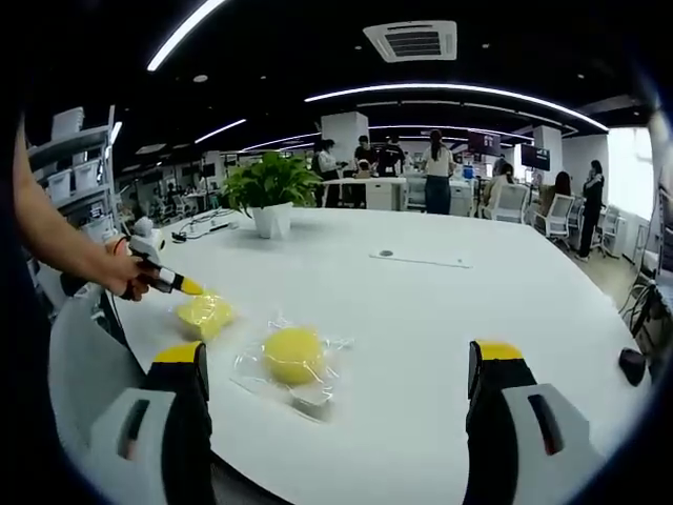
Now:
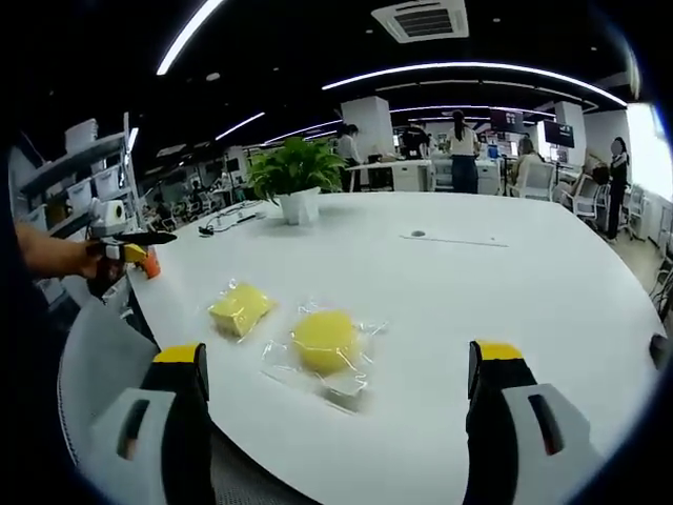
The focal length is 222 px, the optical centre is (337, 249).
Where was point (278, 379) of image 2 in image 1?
[248, 389]
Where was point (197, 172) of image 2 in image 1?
[173, 173]
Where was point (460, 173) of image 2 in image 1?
[432, 193]
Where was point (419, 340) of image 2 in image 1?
[382, 356]
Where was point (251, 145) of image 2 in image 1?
[229, 151]
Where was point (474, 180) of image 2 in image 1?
[447, 200]
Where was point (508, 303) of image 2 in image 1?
[471, 322]
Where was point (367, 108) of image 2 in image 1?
[347, 123]
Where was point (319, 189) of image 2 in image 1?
[291, 205]
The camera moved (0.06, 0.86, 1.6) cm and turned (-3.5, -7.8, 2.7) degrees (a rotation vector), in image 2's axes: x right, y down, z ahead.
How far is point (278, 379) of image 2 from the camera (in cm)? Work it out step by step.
Match in image 1: (248, 389)
Lens distortion: too large to triangulate
Depth by eye ≈ 23.6 cm
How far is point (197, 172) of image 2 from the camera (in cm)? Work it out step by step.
Match in image 1: (173, 173)
Lens distortion: too large to triangulate
Depth by eye ≈ 522.9 cm
